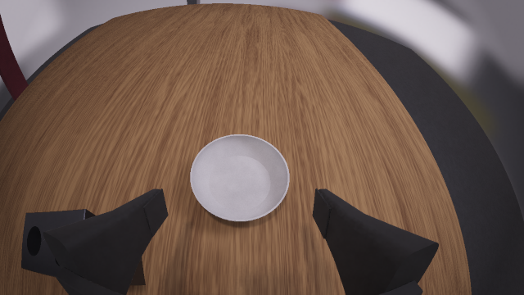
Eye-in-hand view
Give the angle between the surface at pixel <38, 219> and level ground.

0°

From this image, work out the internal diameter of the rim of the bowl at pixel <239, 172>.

8.2 cm

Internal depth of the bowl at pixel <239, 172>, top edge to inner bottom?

1.6 cm

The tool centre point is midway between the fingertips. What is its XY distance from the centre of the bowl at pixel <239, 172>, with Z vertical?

4.5 cm

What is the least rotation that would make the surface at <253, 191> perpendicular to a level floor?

90°

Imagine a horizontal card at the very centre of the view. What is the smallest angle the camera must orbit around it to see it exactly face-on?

38°

